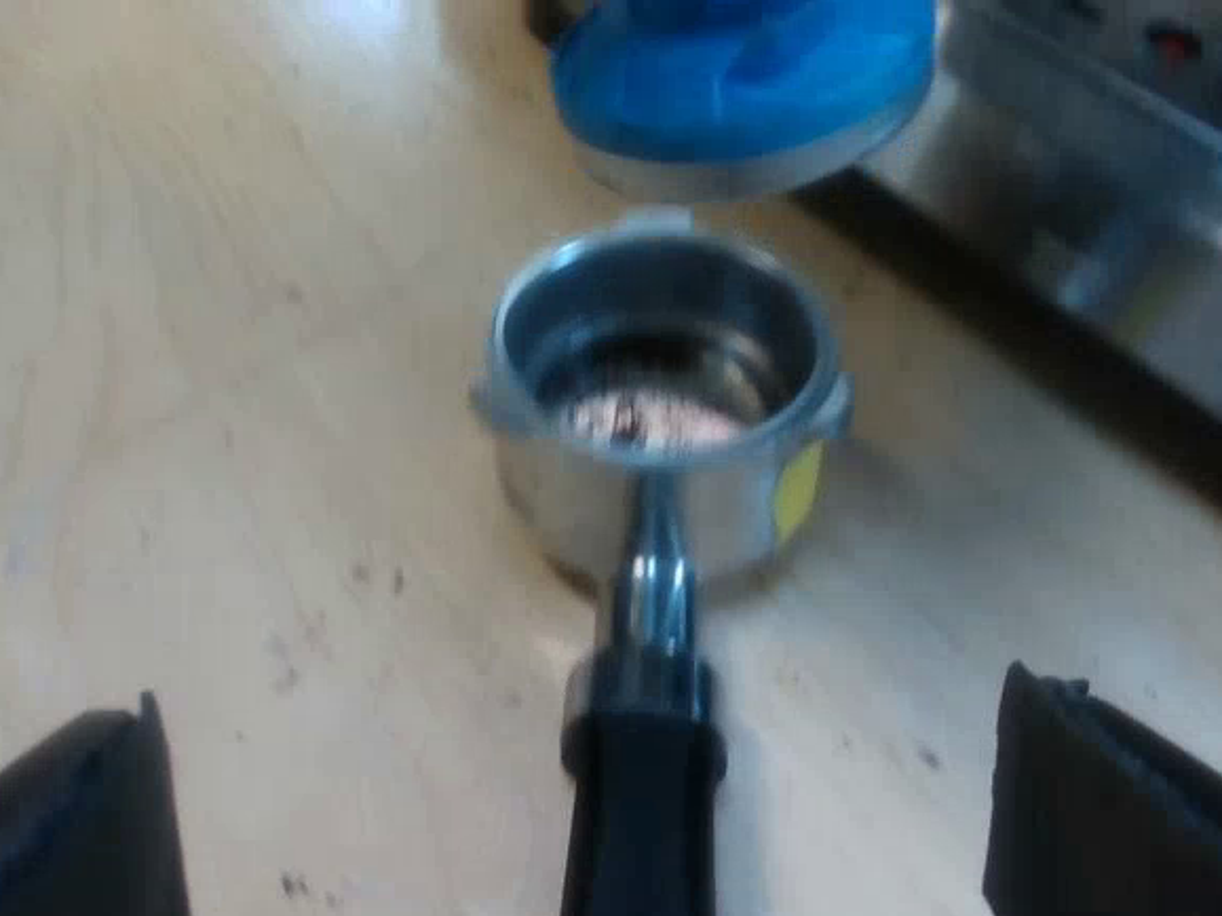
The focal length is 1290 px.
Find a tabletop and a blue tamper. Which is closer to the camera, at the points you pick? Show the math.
Tabletop: at (201, 423), depth ≈ 25.7 cm
Blue tamper: at (739, 85), depth ≈ 16.0 cm
Depths: 16.0 < 25.7
Answer: blue tamper
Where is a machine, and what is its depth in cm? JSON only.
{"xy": [1109, 191], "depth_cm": 22.6}
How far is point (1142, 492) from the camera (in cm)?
24.6
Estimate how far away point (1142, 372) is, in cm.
23.7
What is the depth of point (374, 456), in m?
0.252
